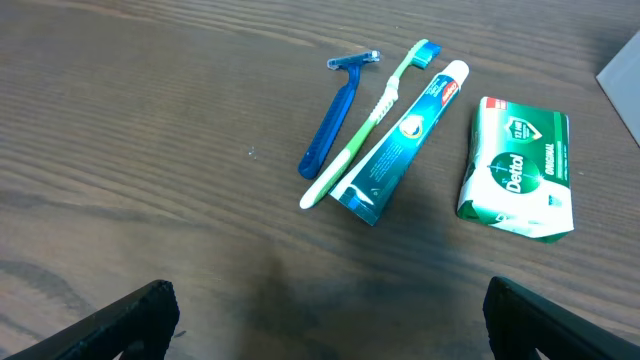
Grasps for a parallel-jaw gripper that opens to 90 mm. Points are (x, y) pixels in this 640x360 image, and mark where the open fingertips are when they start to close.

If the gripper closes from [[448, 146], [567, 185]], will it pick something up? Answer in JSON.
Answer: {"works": true}

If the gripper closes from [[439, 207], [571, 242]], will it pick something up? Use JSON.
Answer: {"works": true}

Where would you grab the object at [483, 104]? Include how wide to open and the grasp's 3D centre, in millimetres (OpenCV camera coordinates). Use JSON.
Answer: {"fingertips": [[438, 166], [573, 191]], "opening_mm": 85, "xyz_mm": [118, -1, 209]}

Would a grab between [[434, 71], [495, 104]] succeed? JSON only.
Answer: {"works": false, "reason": "off_balance"}

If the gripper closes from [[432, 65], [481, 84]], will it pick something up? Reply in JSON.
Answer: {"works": false, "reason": "off_balance"}

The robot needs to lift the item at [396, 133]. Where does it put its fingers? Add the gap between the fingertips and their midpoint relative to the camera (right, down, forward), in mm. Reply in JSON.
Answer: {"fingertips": [[387, 118], [440, 150]], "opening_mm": 44, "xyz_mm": [64, -33, 231]}

